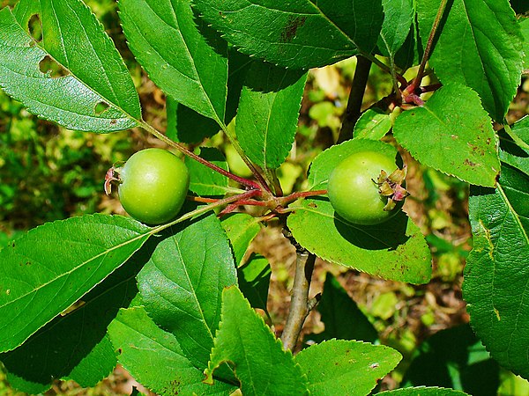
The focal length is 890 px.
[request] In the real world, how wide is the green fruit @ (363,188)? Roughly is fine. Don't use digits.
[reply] One inch.
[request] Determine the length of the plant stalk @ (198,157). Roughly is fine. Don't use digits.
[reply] Two inches.
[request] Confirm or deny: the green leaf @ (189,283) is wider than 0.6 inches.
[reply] Yes.
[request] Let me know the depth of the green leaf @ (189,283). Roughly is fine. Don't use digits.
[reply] Twelve inches.
